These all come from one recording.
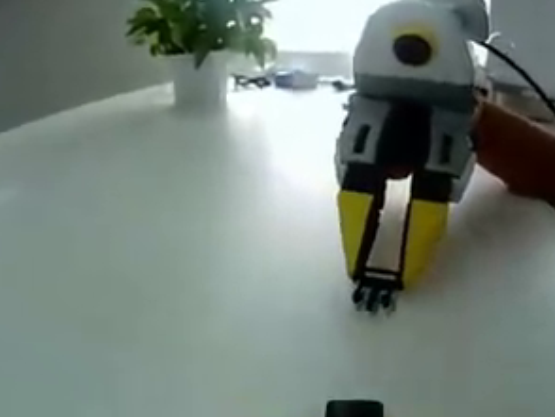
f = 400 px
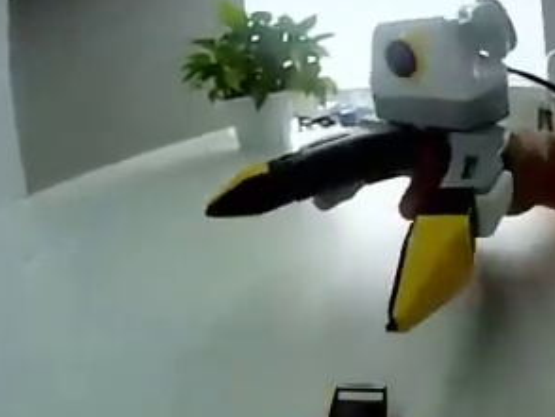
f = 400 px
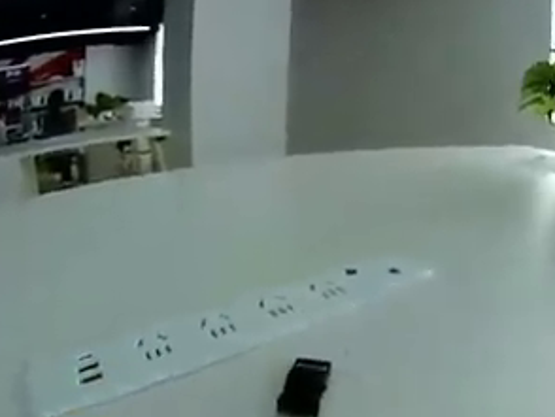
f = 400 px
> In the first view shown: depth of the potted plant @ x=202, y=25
80.7 centimeters
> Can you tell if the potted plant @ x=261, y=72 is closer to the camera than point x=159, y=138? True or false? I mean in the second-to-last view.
True
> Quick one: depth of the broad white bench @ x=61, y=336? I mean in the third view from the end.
17.7 centimeters
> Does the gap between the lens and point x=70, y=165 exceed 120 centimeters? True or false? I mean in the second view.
True
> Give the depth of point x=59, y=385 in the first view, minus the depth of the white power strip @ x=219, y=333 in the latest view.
-9.0 centimeters
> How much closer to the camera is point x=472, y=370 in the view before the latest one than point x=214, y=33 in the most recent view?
206.6 centimeters
